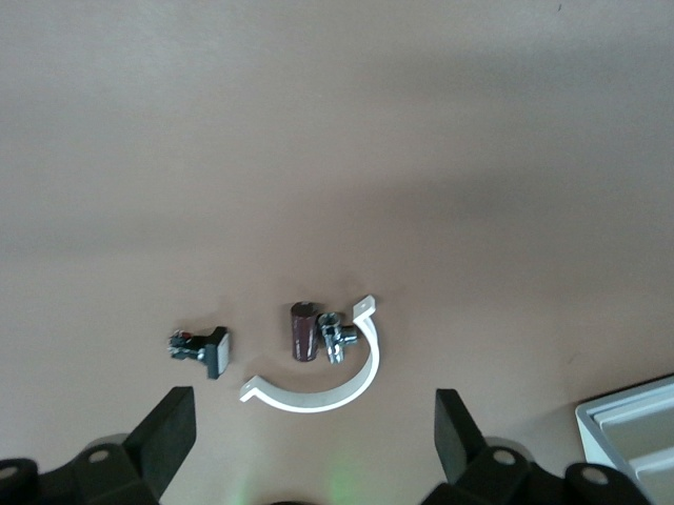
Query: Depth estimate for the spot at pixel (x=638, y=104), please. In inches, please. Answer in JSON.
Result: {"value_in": 14.3}
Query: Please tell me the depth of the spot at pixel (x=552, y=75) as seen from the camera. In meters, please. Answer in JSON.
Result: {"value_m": 0.349}
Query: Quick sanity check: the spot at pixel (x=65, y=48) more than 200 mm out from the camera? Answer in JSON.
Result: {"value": true}
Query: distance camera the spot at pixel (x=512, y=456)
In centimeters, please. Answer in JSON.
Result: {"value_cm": 10.3}
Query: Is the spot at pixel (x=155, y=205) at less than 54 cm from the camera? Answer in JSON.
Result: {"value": true}
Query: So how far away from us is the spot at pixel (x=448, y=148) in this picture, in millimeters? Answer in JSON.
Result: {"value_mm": 374}
